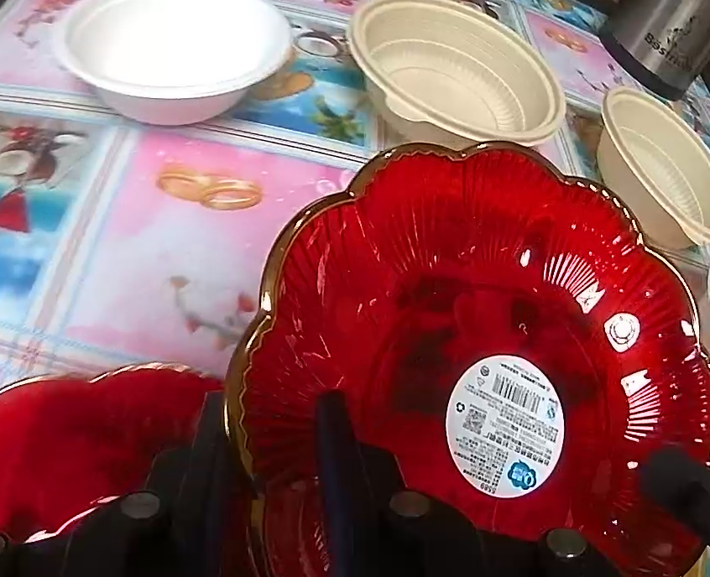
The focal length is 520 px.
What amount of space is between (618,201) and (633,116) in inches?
10.48

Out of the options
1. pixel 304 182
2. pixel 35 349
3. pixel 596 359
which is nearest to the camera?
pixel 596 359

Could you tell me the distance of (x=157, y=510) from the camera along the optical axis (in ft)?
0.242

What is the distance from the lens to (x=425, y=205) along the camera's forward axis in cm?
15.1

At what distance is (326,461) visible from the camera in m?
0.094

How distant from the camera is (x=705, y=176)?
13.89 inches

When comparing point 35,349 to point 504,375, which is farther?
point 35,349

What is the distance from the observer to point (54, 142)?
0.777 feet

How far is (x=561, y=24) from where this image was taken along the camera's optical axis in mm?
478

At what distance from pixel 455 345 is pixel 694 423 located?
0.304 feet

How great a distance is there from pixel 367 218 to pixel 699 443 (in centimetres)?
13.6

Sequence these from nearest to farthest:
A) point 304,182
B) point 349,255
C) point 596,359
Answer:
point 349,255, point 596,359, point 304,182

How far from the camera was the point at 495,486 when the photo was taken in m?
0.140

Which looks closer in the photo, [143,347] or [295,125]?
[143,347]

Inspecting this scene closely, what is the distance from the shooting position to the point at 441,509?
3.13 inches

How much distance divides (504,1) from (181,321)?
46.3 cm

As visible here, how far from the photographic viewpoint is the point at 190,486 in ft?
0.272

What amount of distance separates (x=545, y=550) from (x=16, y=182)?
269 millimetres

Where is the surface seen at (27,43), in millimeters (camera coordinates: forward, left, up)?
(269, 215, 168)

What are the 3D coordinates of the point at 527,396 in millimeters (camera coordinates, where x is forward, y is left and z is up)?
(154, -55, -33)

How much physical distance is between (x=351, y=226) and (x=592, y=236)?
0.089 m

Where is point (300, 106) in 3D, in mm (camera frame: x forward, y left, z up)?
(296, 31, 109)

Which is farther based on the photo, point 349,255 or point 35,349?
point 35,349
